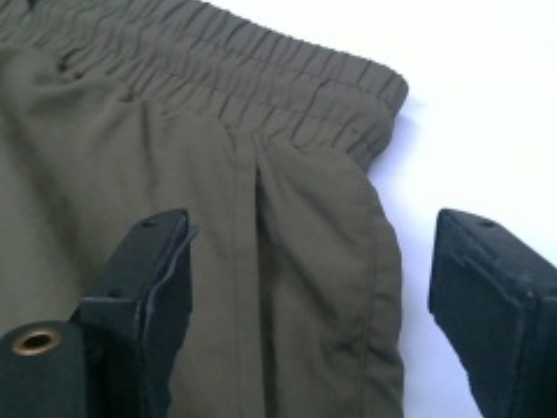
camera depth of the spot at pixel <98, 61>: 0.22 meters
the spot at pixel <548, 226> camera depth: 0.17 meters
viewer distance to the spot at pixel <15, 212>: 0.18 meters
the spot at pixel <15, 212> ↔ the spot at pixel <444, 416> distance: 0.16 meters
